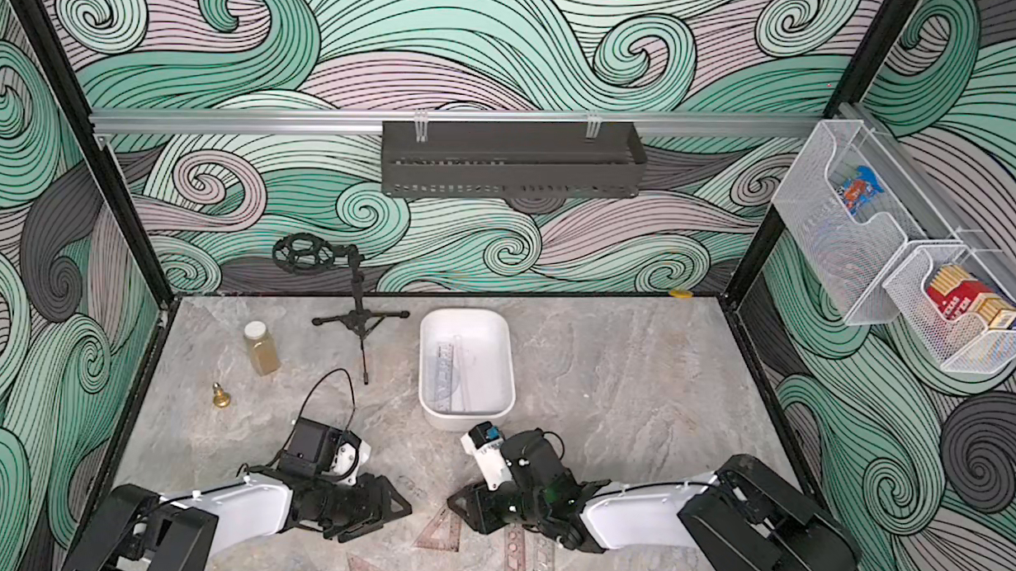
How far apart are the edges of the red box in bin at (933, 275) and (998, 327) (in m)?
0.088
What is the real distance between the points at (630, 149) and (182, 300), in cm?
89.8
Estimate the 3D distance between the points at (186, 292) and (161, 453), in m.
0.398
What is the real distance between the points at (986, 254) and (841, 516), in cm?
46.7
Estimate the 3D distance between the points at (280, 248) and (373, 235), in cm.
25.9
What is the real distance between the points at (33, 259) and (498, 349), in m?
0.766
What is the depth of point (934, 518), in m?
0.799
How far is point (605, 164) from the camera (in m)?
0.970
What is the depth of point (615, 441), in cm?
102.3
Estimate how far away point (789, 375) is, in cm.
111.0
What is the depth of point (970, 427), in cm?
74.7
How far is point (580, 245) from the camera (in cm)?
119.8
